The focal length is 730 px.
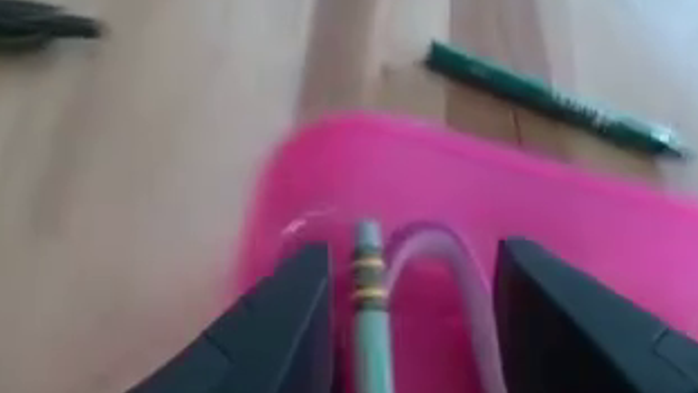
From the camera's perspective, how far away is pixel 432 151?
0.185m

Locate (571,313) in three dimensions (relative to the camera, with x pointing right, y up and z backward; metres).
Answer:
(0.024, -0.012, -0.078)

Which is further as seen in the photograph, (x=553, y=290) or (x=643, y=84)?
(x=643, y=84)

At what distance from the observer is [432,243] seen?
0.177 meters

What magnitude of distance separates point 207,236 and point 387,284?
0.146 feet

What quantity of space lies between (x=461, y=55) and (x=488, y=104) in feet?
0.056

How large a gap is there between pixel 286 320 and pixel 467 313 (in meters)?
0.104

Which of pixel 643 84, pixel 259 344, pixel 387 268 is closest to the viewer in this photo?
pixel 259 344

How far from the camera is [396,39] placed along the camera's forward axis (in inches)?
8.74

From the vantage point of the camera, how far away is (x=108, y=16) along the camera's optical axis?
19.9 cm

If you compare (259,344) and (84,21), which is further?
(84,21)

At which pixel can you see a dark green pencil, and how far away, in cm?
[553,95], 22.3 cm

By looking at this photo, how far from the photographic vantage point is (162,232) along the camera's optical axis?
6.85 inches

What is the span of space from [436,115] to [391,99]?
1.4 centimetres

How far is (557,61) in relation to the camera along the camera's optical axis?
23.6cm

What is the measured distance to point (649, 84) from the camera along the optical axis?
0.794 ft

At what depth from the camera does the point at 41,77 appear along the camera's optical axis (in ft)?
0.606

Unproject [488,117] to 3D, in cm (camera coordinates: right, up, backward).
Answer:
(4.2, 2.4, -21.7)
